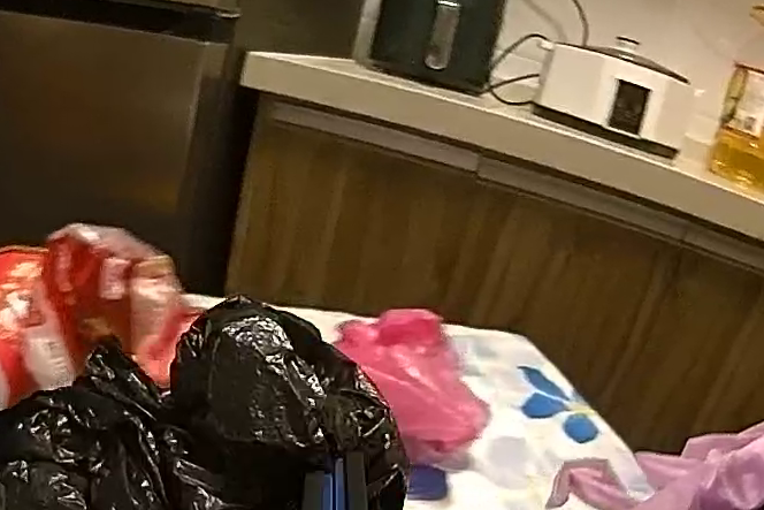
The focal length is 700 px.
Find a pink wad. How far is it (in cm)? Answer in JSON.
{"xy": [403, 352], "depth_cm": 32.5}
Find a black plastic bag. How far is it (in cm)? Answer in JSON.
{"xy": [102, 487], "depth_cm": 12.8}
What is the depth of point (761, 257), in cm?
81.7
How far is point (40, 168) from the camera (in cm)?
91.4
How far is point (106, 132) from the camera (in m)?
0.87
